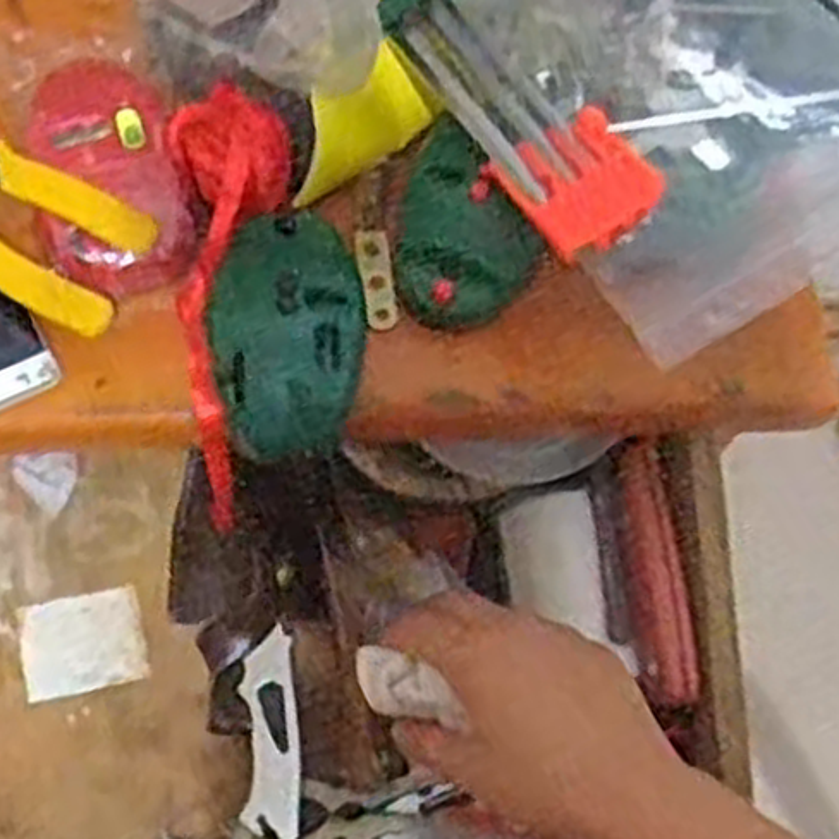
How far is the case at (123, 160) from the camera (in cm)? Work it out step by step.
Edges: (68, 62), (145, 292)
Actual span ≈ 10.6 cm
Span in pixels = √((145 − 68)² + (292 − 62)²) = 243 px
Focal length ≈ 1270 px
Distance = focal length × actual span ÷ span in pixels = 1270 × 10.6 ÷ 243 = 55.4 cm
